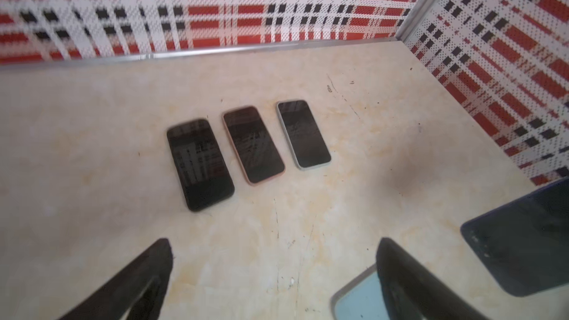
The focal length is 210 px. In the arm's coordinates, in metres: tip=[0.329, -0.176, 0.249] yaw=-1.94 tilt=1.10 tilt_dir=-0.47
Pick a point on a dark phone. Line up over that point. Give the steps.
Dark phone: at (307, 145)
Spot straight below the gripper: (238, 282)
Error right in the picture ≈ 0.115 m
Error up in the picture ≈ 0.207 m
Picture right, in the arm's axes = (cos(yaw), sin(yaw)) = (cos(-1.94), sin(-1.94)) = (-0.361, -0.933)
Picture up, in the arm's axes = (-sin(yaw), cos(yaw)) = (0.933, -0.361)
Move = error right * picture right + error up * picture up = 0.115 * (-0.361, -0.933) + 0.207 * (0.933, -0.361) = (0.152, -0.182) m
Goal = tip + move = (0.329, -0.176) + (0.152, -0.182) = (0.481, -0.358) m
Length of the move = sqrt(0.152^2 + (-0.182)^2) = 0.237 m
Already lined up (within 0.02 m)? 0.237 >= 0.02, so no
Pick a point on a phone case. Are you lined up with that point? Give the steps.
Phone case: at (324, 164)
Spot straight below the gripper: (238, 282)
Error right in the picture ≈ 0.145 m
Error up in the picture ≈ 0.173 m
Picture right, in the arm's axes = (cos(yaw), sin(yaw)) = (cos(-1.94), sin(-1.94)) = (-0.361, -0.933)
Picture up, in the arm's axes = (-sin(yaw), cos(yaw)) = (0.933, -0.361)
Move = error right * picture right + error up * picture up = 0.145 * (-0.361, -0.933) + 0.173 * (0.933, -0.361) = (0.109, -0.198) m
Goal = tip + move = (0.329, -0.176) + (0.109, -0.198) = (0.438, -0.374) m
Length of the move = sqrt(0.109^2 + (-0.198)^2) = 0.226 m
Lined up (within 0.02 m)? 0.226 >= 0.02, so no
